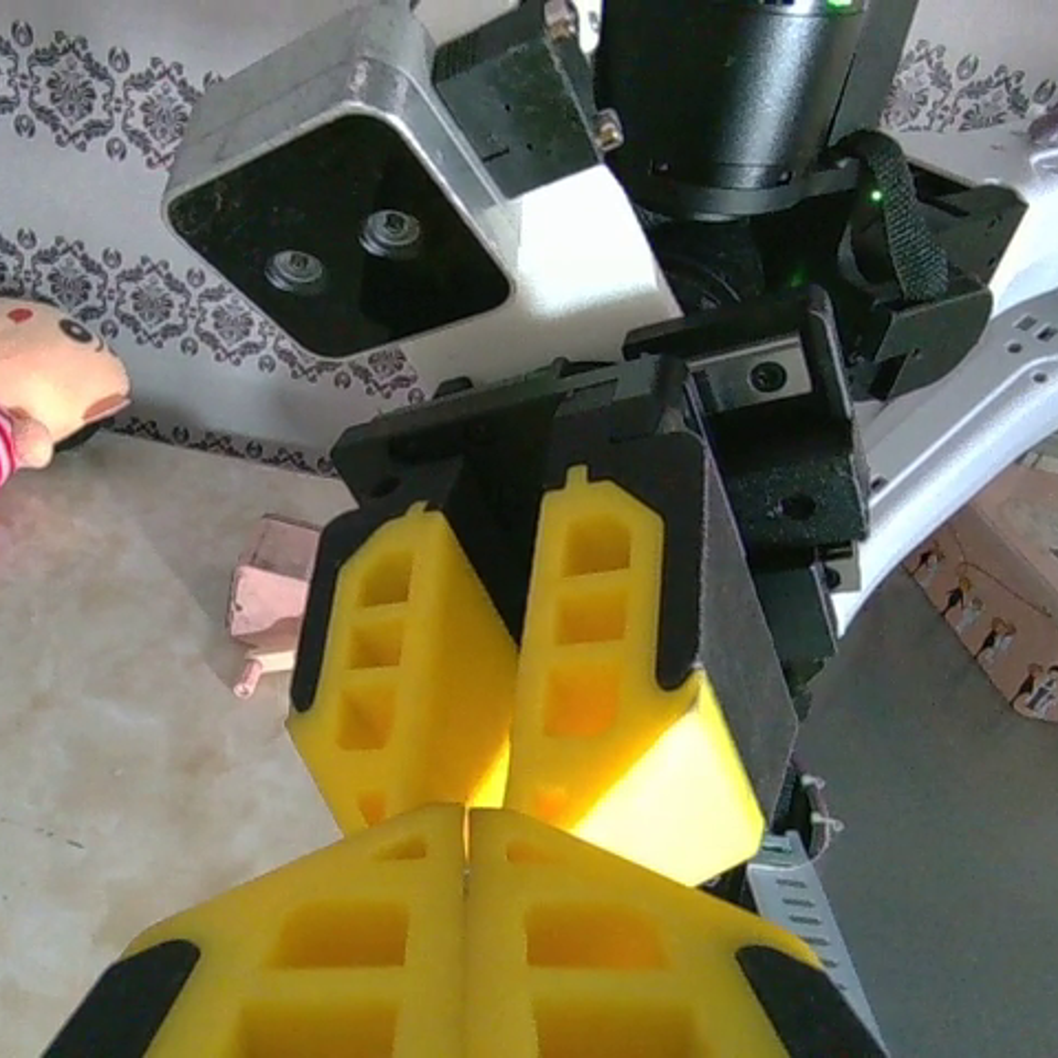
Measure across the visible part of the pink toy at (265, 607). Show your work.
True size ≈ 10.0 cm
Edges: (248, 695), (283, 520)
Size in the image = √((283 − 248)² + (695 − 520)²) = 178 px
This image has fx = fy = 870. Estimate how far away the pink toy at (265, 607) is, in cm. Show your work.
Depth = focal length × true size / size in the image = 870 × 10.0 / 178 = 48.9 cm
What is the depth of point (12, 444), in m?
0.507
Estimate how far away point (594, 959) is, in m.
0.073
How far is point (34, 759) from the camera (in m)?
0.400
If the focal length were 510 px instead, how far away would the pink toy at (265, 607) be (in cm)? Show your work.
Depth = focal length × true size / size in the image = 510 × 10.0 / 178 = 28.7 cm
